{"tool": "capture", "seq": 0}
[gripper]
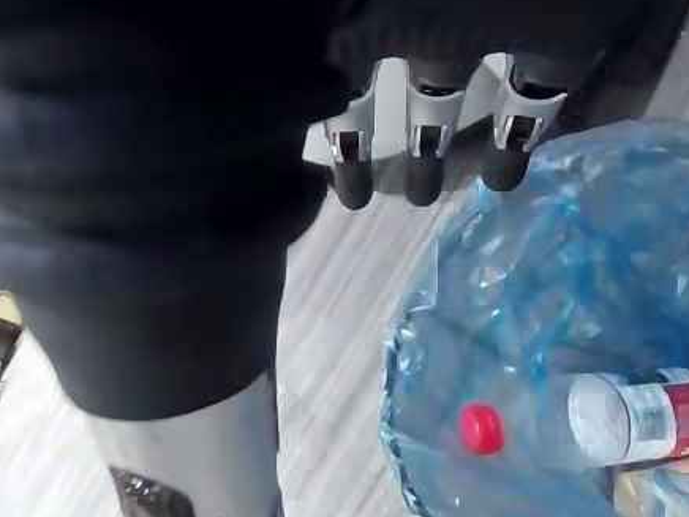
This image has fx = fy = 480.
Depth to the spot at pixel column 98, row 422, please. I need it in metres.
0.059 m
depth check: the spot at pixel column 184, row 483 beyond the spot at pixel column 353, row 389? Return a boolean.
false
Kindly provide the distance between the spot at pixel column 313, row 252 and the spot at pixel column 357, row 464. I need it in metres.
0.530 m
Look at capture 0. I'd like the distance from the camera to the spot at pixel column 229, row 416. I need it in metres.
0.061 m
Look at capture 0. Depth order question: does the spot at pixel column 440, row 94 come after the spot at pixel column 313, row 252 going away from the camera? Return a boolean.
false
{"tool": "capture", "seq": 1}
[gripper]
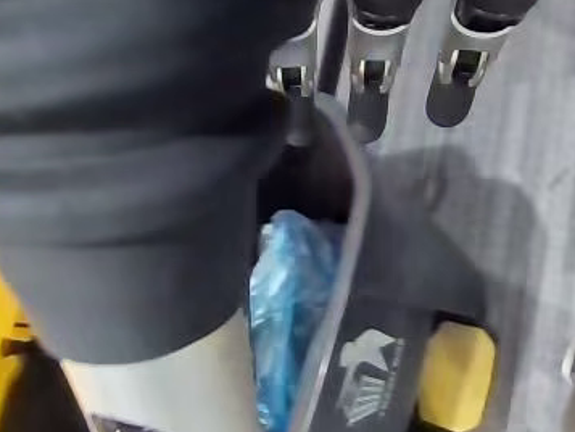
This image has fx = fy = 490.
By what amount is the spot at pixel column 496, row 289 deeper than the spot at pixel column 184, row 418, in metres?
0.482 m
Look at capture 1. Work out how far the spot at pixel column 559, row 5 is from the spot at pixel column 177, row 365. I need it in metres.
0.703 m
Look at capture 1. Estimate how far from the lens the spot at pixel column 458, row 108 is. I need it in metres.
0.169 m
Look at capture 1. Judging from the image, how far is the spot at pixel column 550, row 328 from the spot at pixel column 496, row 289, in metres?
0.068 m
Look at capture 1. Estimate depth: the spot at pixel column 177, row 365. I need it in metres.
0.066 m
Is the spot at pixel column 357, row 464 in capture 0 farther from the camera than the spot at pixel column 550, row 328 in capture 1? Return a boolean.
true
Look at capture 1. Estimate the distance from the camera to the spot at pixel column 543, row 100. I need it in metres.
0.582 m
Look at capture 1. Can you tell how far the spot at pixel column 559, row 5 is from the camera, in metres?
0.602 m
